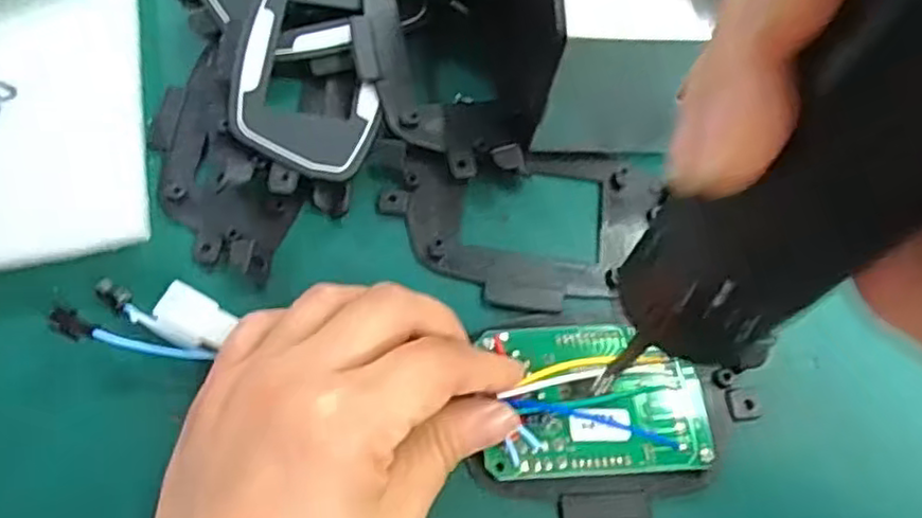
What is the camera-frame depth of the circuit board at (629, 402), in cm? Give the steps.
Edge pixels: (482, 454), (714, 442)
Real span parallel to the image plane ≈ 8.0 cm
Apparent span = √((714 - 482)² + (454 - 442)²) = 232 px
Focal length ≈ 700 px
Depth = focal length · real span / apparent span = 700 · 8.0 / 232 = 24.1 cm
